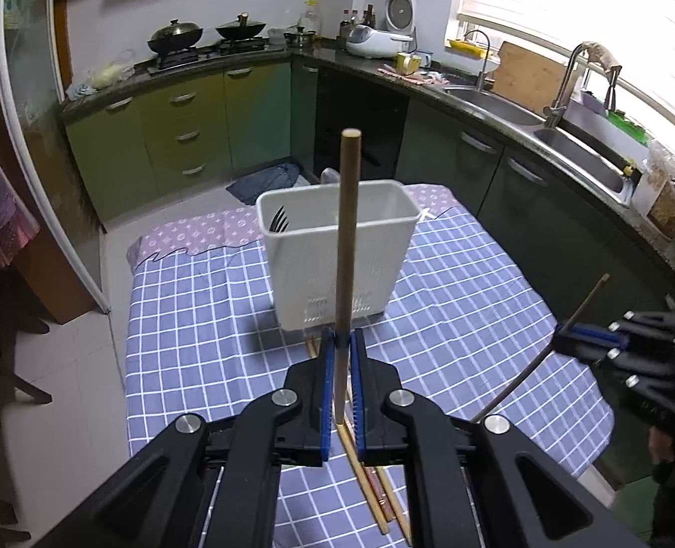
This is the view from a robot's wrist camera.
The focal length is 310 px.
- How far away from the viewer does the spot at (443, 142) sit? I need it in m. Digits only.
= 0.924
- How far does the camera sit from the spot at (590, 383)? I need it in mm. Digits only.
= 316
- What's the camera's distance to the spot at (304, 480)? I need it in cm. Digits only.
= 24.8
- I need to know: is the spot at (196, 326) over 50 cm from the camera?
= no
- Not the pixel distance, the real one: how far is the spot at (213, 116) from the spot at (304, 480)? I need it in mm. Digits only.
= 1683
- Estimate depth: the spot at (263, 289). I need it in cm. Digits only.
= 39.8
